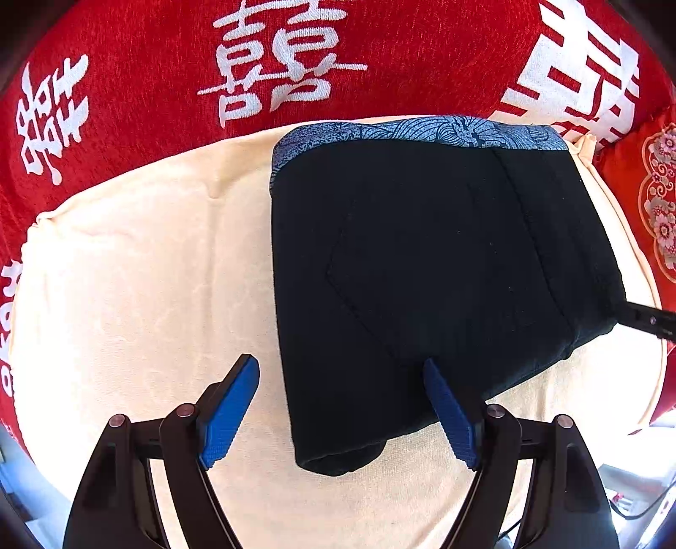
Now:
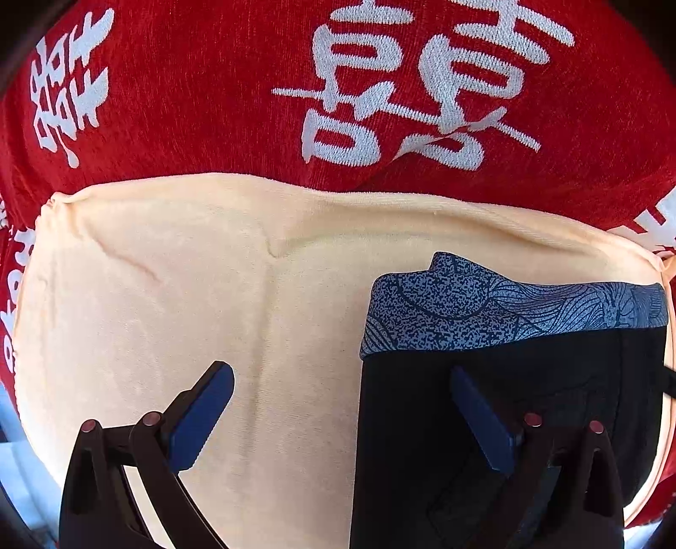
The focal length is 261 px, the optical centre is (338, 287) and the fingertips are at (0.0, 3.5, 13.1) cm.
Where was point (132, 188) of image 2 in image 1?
[107, 185]
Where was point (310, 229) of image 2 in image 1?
[234, 167]
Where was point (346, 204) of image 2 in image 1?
[251, 140]
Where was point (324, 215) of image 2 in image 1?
[240, 153]
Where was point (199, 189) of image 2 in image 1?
[157, 172]
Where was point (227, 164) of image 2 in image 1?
[174, 149]
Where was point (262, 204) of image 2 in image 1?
[200, 164]
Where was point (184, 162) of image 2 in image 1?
[144, 155]
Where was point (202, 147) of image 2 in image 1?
[156, 141]
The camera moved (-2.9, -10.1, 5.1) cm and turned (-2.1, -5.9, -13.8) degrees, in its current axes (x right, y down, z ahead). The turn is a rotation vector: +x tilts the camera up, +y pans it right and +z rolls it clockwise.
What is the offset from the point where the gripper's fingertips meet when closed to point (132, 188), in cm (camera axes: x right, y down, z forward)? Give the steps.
Same point in image 1: (107, 185)
Lens distortion: too large to triangulate
Depth by eye ~ 18.9 cm
Right of the camera ~ -20.9 cm
Down from the camera ~ -10.1 cm
From the fingertips = (right, down, depth) - fingertips = (-20.9, -10.1, 18.9) - (0.0, 3.5, 13.1) = (-20.9, -13.6, 5.8) cm
Between the fingers? no
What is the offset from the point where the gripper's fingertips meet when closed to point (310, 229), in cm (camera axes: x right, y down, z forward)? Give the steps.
Same point in image 1: (234, 167)
Lens distortion: too large to triangulate
Depth by eye ~ 17.0 cm
Right of the camera = (x - centre x) * depth / focal length = (310 - 338) * 17.0 / 261 = -1.8 cm
Down from the camera = (y - centre y) * depth / focal length = (229 - 287) * 17.0 / 261 = -3.8 cm
From the fingertips = (right, down, depth) - fingertips = (-1.8, -3.8, 17.0) - (0.0, 3.5, 13.1) = (-1.8, -7.3, 3.9) cm
Between the fingers? no
